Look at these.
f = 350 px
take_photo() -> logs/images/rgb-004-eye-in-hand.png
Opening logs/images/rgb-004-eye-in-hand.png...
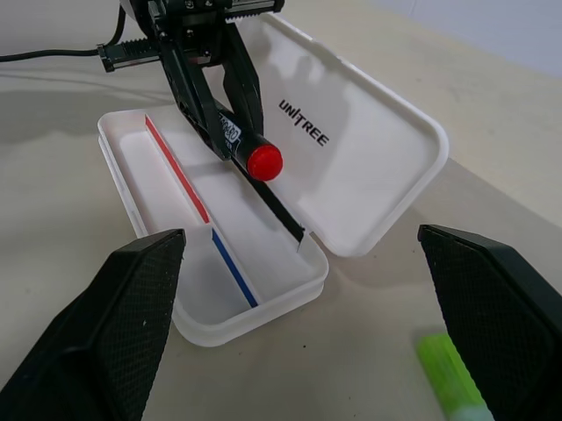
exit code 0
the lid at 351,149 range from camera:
20 cm
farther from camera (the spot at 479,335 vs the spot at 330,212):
the spot at 330,212
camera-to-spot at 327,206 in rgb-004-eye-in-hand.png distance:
21 cm
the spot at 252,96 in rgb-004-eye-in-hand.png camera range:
20 cm
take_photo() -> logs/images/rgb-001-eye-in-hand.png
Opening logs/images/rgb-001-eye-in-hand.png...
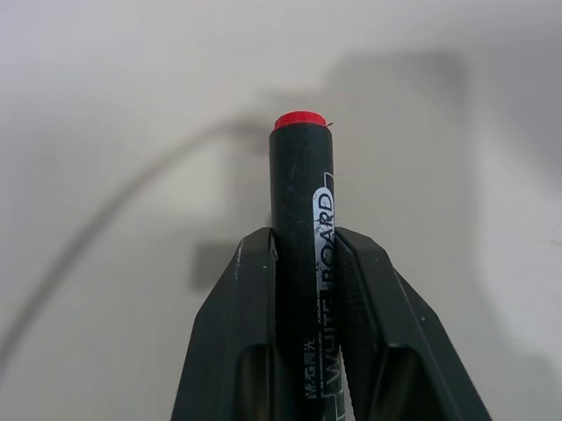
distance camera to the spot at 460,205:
11 cm
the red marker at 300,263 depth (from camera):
8 cm
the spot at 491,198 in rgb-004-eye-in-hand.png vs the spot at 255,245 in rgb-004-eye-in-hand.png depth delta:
8 cm
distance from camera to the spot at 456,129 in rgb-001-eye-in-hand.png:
12 cm
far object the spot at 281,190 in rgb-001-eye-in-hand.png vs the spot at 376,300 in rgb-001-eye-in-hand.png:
the spot at 281,190 in rgb-001-eye-in-hand.png
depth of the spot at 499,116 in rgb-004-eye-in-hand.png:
43 cm
